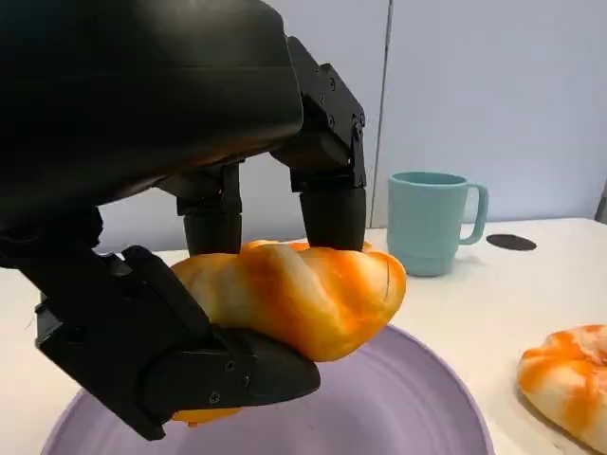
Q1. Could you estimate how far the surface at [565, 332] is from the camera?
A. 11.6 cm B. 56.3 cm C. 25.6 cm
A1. C. 25.6 cm

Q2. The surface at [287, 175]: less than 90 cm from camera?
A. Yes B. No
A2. A. Yes

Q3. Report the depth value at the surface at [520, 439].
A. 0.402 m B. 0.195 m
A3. B. 0.195 m

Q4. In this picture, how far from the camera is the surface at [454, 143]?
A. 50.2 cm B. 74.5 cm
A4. A. 50.2 cm

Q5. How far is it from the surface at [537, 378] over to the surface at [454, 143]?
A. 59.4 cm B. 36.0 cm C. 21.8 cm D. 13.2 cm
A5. B. 36.0 cm

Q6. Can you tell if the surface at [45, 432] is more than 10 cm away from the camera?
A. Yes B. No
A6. A. Yes

